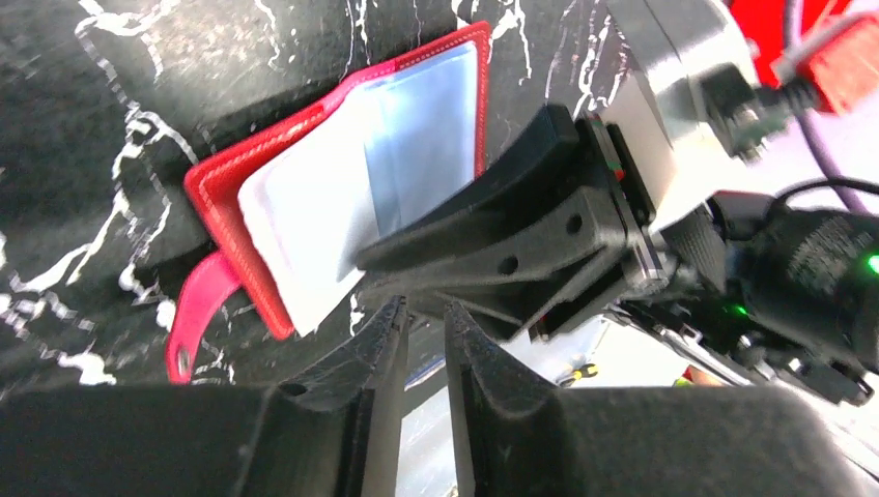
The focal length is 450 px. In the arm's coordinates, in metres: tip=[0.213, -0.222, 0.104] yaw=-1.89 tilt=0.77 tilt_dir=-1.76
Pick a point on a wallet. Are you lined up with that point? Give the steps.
Wallet: at (340, 175)
Where the gripper would land if it went straight down: (307, 207)
Error right in the image ≈ 0.019 m
Error up in the image ≈ 0.005 m
Image right, in the arm's axes = (cos(yaw), sin(yaw)) = (cos(-1.89), sin(-1.89)) = (-0.314, -0.949)
Image up, in the arm's axes = (-sin(yaw), cos(yaw)) = (0.949, -0.314)
Move = error right × image right + error up × image up = 0.019 × (-0.314, -0.949) + 0.005 × (0.949, -0.314) = (-0.001, -0.020) m
Target = tip + move = (0.213, -0.222) + (-0.001, -0.020) = (0.212, -0.242) m
Distance to move = √((-0.001)² + (-0.020)²) = 0.02002 m
Lined up (within 0.02 m)? 0.02002 ≥ 0.02, so no
